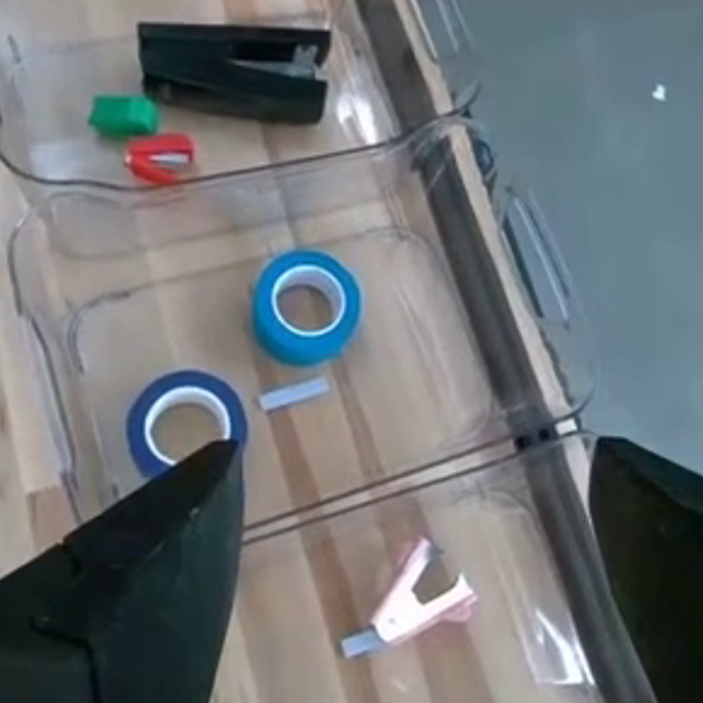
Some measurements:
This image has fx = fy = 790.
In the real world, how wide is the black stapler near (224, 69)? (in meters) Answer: It's about 0.055 meters across.
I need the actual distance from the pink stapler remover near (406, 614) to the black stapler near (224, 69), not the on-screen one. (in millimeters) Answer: About 338 millimeters apart.
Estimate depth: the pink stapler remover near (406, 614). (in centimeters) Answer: Looks like 42.2 centimeters.
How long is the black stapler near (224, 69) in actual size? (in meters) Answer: Looks like 0.107 meters.
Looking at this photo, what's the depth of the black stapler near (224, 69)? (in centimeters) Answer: It's 48.1 centimeters away.
